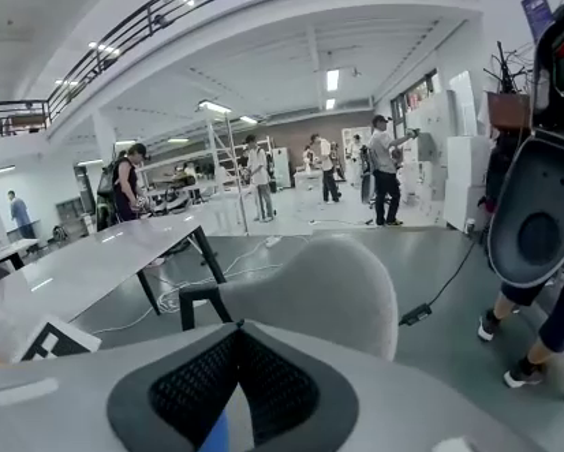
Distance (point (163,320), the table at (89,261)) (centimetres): 100.9
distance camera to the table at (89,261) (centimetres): 46.6
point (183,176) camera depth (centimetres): 265.3
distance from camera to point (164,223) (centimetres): 80.5
